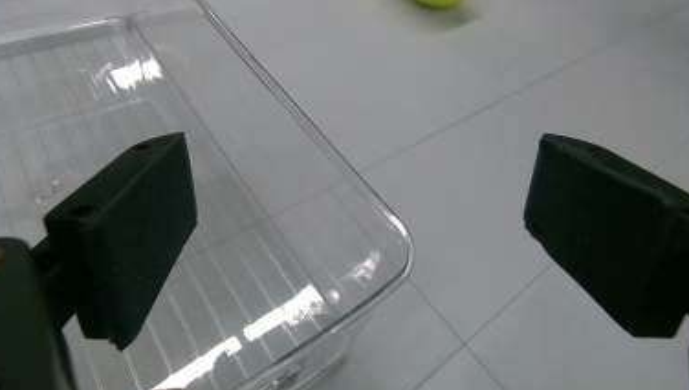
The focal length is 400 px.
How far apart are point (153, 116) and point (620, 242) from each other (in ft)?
0.68

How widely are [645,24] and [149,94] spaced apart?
43.6cm

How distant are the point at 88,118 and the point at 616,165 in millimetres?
221

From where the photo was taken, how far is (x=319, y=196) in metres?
0.19

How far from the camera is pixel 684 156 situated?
261mm

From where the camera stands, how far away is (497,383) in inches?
6.04

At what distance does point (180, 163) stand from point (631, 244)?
0.304ft

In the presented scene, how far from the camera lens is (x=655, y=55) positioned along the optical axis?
0.34 metres

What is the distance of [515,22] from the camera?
1.104ft

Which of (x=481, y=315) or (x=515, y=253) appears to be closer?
(x=481, y=315)

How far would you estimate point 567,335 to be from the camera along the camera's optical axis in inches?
6.70

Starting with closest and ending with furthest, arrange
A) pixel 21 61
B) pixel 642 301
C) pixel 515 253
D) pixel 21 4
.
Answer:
pixel 642 301, pixel 515 253, pixel 21 61, pixel 21 4

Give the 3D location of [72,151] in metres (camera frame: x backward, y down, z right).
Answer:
(-0.184, -0.021, -0.129)

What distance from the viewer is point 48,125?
0.19m

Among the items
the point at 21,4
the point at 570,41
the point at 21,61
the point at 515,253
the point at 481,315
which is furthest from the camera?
the point at 570,41

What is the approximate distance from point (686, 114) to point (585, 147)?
28.8cm

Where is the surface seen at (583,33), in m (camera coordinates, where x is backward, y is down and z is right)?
(-0.344, -0.140, 0.207)

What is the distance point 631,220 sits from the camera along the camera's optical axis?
0.07 meters

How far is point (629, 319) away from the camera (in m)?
0.07

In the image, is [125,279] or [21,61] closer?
[125,279]

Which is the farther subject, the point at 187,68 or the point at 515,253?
the point at 187,68

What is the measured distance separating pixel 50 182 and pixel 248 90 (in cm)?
10.9

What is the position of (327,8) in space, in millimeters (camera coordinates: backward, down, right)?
(-301, -143, -14)
